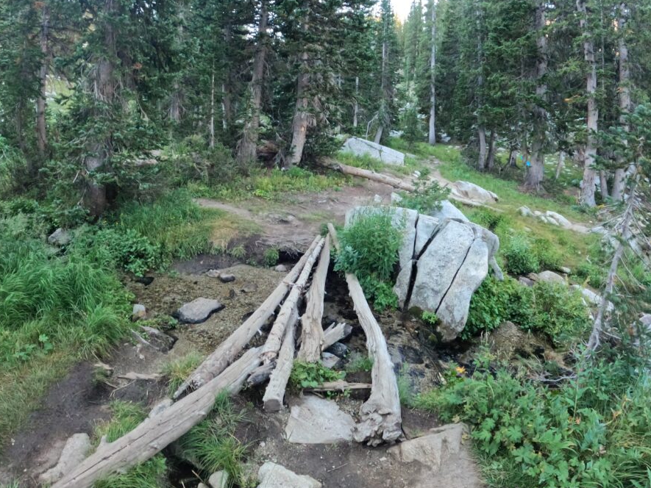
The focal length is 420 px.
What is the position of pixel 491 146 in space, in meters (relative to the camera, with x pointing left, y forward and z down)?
(-11.81, 30.12, -6.96)

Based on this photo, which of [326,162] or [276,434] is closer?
[276,434]

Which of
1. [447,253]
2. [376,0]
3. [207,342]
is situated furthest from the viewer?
[376,0]

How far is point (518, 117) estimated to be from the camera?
79.1 feet

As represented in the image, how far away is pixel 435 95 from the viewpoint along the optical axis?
127 ft

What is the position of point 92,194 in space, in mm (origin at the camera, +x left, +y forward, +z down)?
(5993, 10448, -1277)

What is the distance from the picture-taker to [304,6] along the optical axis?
16.7 m

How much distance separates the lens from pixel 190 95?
1594 centimetres

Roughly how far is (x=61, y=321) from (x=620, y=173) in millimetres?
21642

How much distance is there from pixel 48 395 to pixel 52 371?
37 centimetres

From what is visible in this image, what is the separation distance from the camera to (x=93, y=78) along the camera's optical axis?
32.3 ft

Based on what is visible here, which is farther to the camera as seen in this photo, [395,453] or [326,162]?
[326,162]

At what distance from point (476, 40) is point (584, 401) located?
102 feet

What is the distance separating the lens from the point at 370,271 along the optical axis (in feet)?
29.9

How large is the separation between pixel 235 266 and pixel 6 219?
5.01 metres

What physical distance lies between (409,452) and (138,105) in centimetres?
999

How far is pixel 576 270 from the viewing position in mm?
12237

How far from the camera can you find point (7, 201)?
11497 mm

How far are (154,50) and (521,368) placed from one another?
10705 millimetres

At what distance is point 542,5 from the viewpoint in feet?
73.1

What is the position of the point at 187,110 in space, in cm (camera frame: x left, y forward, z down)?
(596, 1770, -577)

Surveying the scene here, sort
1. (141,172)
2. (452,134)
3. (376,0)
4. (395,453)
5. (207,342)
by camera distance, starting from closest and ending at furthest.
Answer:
1. (395,453)
2. (207,342)
3. (141,172)
4. (376,0)
5. (452,134)

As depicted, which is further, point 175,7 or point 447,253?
point 175,7
